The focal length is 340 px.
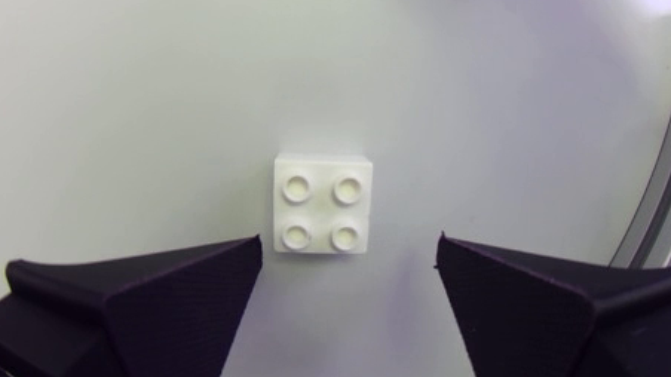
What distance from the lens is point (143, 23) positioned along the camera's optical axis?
0.107 metres

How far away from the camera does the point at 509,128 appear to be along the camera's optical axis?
0.416 feet

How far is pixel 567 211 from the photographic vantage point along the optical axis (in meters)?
0.139

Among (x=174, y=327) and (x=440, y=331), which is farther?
(x=440, y=331)

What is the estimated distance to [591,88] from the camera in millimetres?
125

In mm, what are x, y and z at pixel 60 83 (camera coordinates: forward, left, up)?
(108, 125, 43)

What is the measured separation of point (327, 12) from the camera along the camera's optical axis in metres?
0.112

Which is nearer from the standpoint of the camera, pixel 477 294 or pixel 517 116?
pixel 477 294

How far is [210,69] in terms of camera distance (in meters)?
0.114

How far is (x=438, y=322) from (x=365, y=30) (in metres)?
0.132

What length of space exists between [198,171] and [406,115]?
0.270 ft

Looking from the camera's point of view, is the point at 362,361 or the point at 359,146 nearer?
the point at 359,146

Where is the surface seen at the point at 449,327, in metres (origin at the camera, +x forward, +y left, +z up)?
(0.148, -0.054, -0.068)

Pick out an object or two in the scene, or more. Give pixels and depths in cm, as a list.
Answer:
- small white four-stud brick (325,205): 12.4 cm

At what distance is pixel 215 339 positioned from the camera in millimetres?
88

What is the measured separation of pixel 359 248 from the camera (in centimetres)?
12.6

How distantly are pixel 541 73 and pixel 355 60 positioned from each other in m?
0.083

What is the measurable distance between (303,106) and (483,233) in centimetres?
9.3
